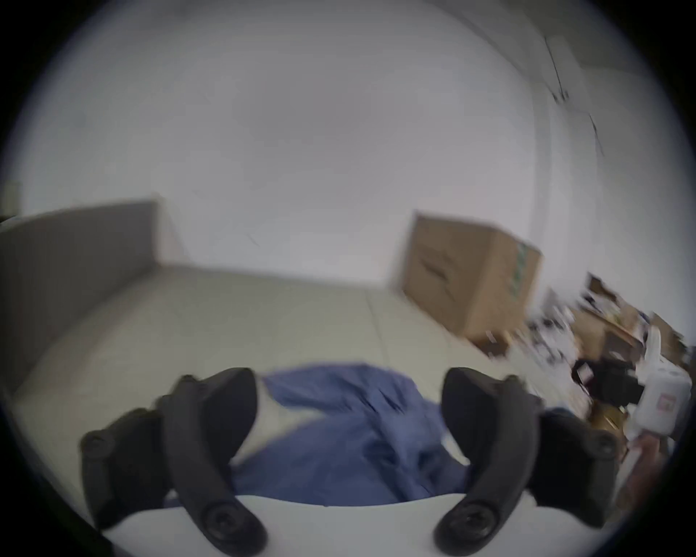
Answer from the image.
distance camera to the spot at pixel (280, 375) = 44.2 centimeters
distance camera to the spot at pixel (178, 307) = 58.5 centimeters
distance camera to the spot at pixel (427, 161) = 111.7 centimeters
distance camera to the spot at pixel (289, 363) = 50.1 centimeters
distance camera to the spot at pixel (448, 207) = 126.9 centimeters
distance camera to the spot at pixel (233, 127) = 76.6 centimeters
